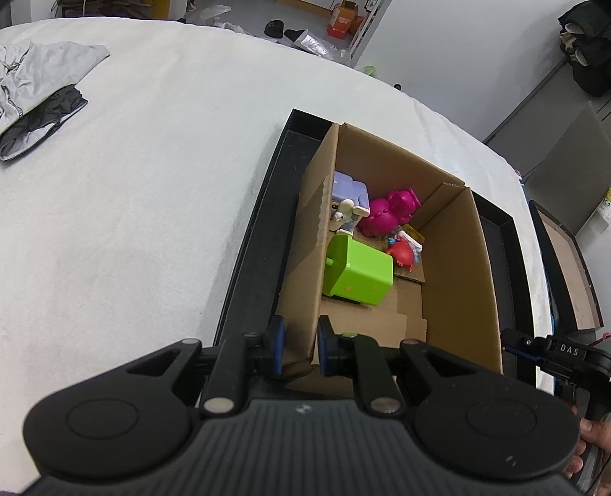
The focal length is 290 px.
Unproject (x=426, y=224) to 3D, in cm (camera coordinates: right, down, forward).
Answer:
(13.8, -3.5, 29.8)

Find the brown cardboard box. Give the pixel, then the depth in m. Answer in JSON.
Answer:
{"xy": [455, 267], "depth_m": 0.241}

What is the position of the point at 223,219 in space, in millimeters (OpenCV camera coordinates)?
(-74, -33, 257)

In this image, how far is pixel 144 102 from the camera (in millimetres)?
296

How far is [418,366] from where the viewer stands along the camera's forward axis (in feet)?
0.253

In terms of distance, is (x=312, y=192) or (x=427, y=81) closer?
(x=312, y=192)

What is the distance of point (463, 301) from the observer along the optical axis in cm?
21.9

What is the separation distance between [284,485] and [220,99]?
0.405 m

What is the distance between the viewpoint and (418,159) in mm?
236

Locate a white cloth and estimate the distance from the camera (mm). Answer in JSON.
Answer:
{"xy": [134, 191], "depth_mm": 240}

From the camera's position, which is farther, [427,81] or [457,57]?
[427,81]

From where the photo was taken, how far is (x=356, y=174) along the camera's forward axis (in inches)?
10.15

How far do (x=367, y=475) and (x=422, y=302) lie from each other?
0.848 ft

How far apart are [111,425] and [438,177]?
289mm

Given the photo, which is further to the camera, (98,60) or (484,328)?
(98,60)

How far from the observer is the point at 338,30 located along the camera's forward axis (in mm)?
1534

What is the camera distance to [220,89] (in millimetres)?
344

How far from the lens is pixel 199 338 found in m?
0.205

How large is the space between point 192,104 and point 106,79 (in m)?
0.178
